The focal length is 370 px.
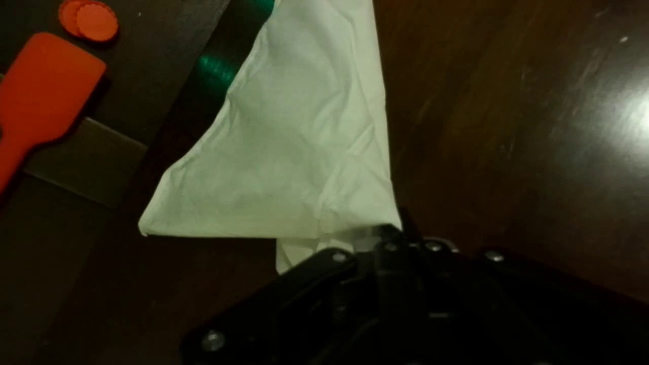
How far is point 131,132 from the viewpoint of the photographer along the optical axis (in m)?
0.341

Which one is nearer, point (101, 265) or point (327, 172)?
point (327, 172)

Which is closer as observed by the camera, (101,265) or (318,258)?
(318,258)

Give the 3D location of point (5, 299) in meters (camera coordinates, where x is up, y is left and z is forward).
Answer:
(-0.100, 0.279, 0.324)

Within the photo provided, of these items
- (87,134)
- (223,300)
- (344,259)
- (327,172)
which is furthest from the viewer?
(87,134)

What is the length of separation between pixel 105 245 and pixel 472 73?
0.237m

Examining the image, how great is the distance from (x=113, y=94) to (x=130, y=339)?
219 millimetres

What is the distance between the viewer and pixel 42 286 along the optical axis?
1.087 feet

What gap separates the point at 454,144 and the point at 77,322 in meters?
0.245

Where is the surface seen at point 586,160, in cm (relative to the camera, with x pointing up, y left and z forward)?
(1.4, -15.4, 22.1)

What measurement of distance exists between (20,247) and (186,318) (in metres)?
0.219

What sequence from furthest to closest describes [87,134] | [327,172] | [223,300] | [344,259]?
[87,134] → [223,300] → [327,172] → [344,259]

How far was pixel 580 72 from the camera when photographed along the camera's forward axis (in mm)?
211

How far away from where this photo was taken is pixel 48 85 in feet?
0.992

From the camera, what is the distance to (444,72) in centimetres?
20.3

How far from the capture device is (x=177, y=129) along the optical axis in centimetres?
22.3

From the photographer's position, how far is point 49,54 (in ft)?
0.978

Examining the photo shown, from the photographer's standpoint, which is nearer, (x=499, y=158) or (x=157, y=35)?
(x=499, y=158)

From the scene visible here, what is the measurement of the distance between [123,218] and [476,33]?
0.754 ft

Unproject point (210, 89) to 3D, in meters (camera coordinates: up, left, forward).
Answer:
(0.057, 0.070, 0.224)

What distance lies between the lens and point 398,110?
20.2 cm

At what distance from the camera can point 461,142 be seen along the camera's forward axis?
208 millimetres

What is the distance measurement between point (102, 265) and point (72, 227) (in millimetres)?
144
